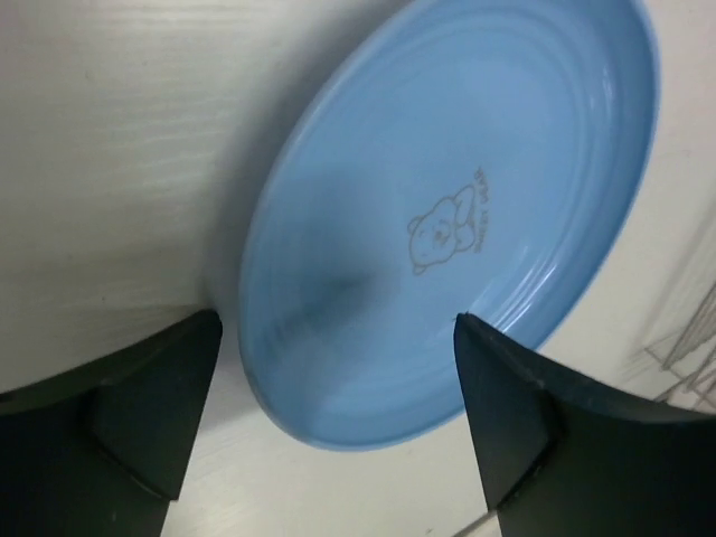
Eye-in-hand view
What's the range from the camera to the spot at (367, 514)? ~0.305 meters.
How far is the spot at (383, 312) from where the picture was taken? ~0.194 meters.
Estimate how far from the lens the spot at (224, 275) is. ~0.146 meters.
What's the camera depth reading for the spot at (182, 341)? ~0.121 meters.
Estimate the camera's range to the spot at (303, 232). ~0.147 meters.
